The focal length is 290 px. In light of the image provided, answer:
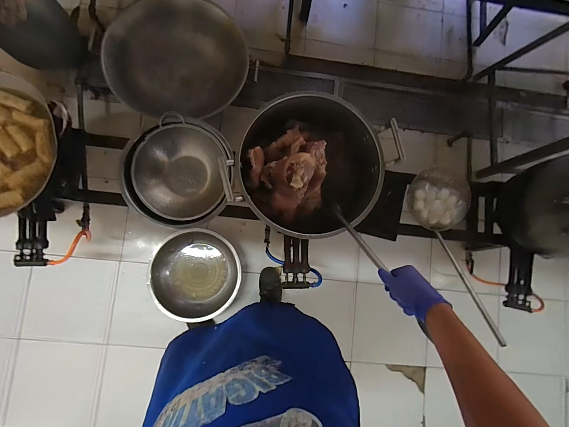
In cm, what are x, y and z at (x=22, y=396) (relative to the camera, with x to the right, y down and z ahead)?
(-117.1, 81.6, 127.8)

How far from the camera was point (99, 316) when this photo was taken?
1342 mm

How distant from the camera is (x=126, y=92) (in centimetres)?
130.7

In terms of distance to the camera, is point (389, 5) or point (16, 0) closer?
point (16, 0)

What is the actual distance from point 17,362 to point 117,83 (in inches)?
52.02

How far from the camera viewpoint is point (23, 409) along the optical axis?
4.163 feet

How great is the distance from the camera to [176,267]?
1.358 meters

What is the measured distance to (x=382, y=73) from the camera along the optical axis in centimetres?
154.1

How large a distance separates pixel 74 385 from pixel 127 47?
5.051 feet

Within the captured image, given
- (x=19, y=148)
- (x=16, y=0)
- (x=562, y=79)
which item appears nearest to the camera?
(x=19, y=148)

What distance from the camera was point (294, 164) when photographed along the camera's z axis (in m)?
0.766

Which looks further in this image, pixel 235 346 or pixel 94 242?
pixel 94 242

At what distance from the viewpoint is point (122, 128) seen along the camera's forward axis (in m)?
1.351

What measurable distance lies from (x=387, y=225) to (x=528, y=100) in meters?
1.088

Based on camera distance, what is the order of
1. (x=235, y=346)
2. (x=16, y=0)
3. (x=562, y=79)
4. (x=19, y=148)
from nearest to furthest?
(x=235, y=346) → (x=19, y=148) → (x=16, y=0) → (x=562, y=79)

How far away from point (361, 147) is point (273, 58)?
83.4 cm

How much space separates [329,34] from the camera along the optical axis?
4.978 ft

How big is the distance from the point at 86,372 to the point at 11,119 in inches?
44.50

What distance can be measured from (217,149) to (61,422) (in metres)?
1.419

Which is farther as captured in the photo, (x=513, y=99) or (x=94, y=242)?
(x=513, y=99)

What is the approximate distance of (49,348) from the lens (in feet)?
4.300

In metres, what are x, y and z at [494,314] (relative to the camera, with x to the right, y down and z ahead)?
(1.056, 0.508, 1.440)

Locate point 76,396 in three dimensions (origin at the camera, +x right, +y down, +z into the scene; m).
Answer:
(-0.958, 0.841, 1.321)
